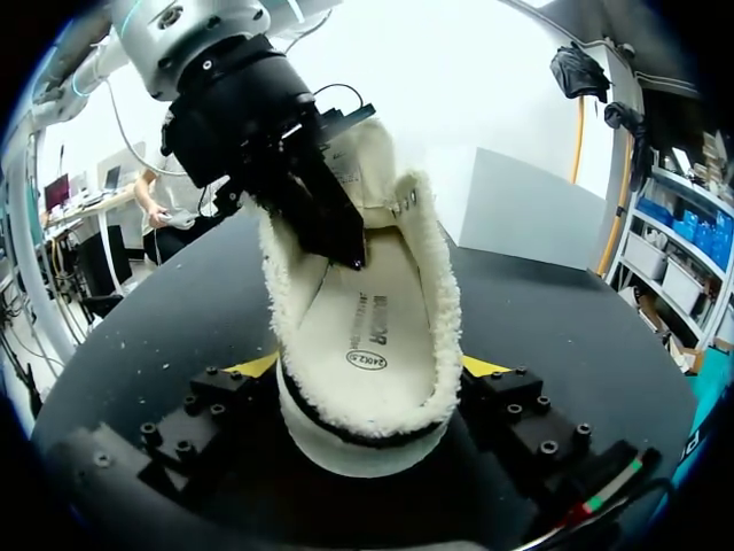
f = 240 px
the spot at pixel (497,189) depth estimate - 275 mm.
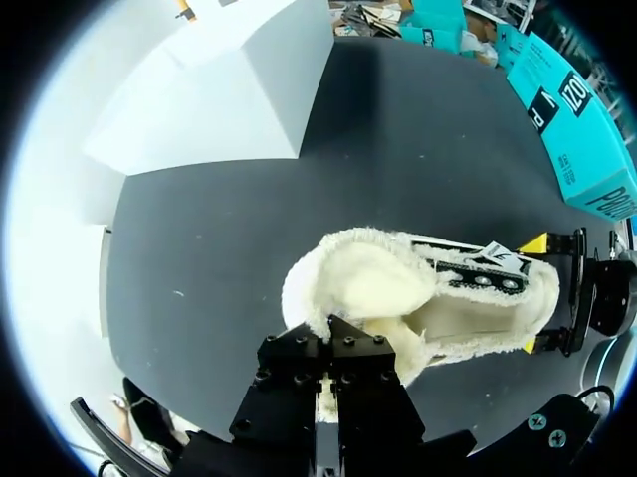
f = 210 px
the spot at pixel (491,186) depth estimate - 175 mm.
